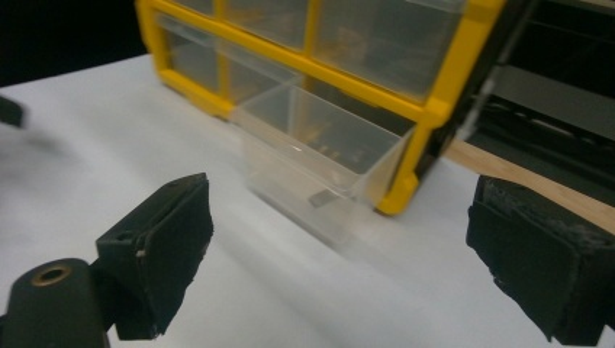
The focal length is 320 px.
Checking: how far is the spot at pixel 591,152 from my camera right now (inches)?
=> approx. 57.4 inches
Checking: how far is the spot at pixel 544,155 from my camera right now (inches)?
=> approx. 55.7 inches
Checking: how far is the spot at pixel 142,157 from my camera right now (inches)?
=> approx. 13.5 inches
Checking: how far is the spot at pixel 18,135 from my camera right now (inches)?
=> approx. 13.7 inches
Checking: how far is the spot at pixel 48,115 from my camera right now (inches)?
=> approx. 15.0 inches
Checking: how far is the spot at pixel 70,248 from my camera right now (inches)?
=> approx. 10.0 inches
